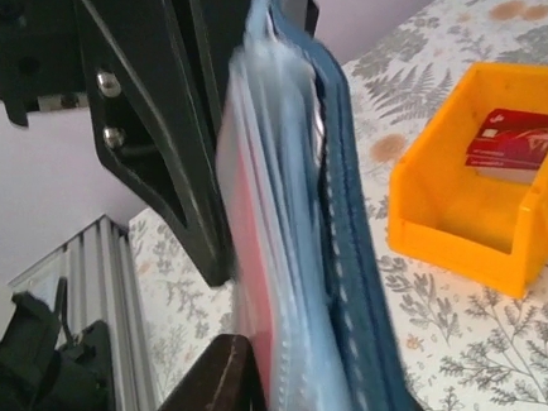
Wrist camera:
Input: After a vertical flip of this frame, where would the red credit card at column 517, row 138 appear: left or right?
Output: Right.
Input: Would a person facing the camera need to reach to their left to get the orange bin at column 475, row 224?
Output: Yes.
